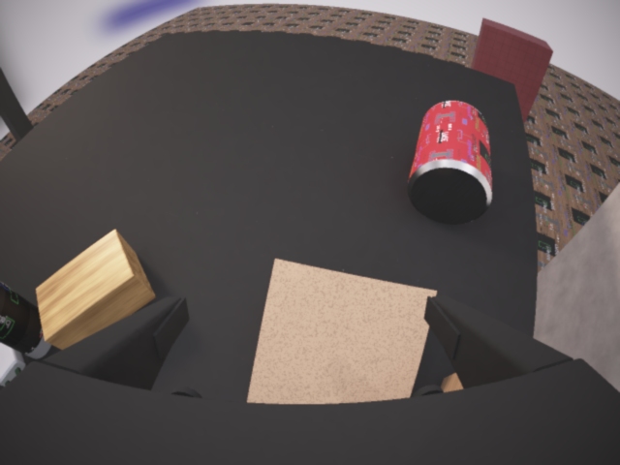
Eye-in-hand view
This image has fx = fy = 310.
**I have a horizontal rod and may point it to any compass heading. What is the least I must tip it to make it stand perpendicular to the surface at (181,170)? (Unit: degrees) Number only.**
90

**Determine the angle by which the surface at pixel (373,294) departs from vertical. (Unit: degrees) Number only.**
61

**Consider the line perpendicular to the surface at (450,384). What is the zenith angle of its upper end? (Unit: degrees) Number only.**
90

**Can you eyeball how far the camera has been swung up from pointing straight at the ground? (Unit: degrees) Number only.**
36

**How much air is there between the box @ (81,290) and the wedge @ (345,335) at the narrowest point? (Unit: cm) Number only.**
10

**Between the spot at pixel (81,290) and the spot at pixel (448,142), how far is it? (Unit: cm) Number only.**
32

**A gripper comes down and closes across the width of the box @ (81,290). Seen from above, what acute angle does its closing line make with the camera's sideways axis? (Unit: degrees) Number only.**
53

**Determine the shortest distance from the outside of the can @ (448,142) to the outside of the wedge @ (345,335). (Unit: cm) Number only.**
9

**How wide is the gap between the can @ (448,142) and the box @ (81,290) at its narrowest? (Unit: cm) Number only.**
23

